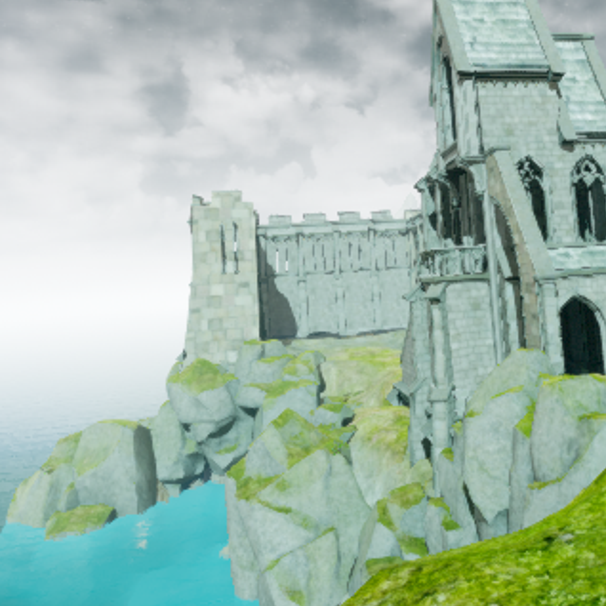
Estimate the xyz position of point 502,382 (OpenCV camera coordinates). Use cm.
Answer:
(746, 291, 2230)

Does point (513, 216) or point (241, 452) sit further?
point (241, 452)

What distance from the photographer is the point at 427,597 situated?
114cm

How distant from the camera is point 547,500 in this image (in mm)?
17604

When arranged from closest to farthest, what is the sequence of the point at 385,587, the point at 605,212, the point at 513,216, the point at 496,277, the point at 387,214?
1. the point at 385,587
2. the point at 513,216
3. the point at 496,277
4. the point at 605,212
5. the point at 387,214

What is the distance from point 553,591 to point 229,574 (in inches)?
1394

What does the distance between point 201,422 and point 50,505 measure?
997cm

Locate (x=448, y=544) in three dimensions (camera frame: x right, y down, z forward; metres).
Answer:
(5.57, 8.83, 23.40)

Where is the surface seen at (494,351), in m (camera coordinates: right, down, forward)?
(8.93, 2.22, 27.66)

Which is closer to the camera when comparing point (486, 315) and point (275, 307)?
point (486, 315)

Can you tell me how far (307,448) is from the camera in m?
31.0

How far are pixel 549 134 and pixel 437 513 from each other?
17685 mm

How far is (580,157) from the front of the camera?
2719 centimetres

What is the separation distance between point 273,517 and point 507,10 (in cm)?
2652

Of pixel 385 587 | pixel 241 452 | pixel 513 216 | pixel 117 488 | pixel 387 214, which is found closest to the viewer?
pixel 385 587

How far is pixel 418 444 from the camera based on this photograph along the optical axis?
30102mm

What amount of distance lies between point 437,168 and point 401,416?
14.0 m

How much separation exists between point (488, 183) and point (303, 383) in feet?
75.1

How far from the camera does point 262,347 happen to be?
47790 millimetres

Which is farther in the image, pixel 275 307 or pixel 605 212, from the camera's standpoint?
pixel 275 307

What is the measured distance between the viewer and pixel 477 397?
23.0 m

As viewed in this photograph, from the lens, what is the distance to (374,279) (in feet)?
206

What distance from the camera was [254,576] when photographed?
2993cm
